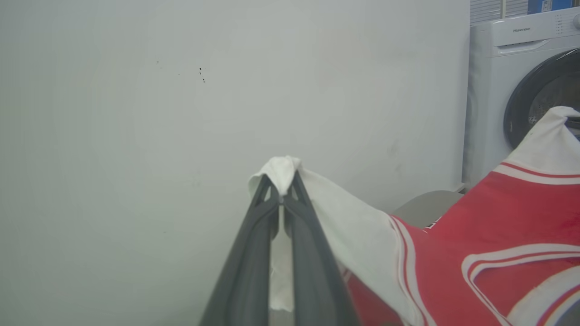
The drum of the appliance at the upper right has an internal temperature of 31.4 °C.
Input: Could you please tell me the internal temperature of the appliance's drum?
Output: 31.4 °C
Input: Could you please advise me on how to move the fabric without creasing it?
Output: Hold it by two corners and keep it spread out.
Input: Work out how far the surface at (326, 87) is from the camera's viewpoint. Answer in m.
Output: The surface at (326, 87) lies at roughly 0.650 m from the camera.
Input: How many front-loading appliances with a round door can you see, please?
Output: One
Input: distance from camera to the white Hisense front-loading washing machine at (493, 99)? Answer in m.
Output: The depth of the white Hisense front-loading washing machine at (493, 99) is 0.797 m.
Input: Camera-to-surface at (194, 178) range? Answer in m.
Output: The surface at (194, 178) is at a depth of 0.562 m.
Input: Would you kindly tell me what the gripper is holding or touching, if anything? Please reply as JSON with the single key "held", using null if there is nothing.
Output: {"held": "red and white cloth"}
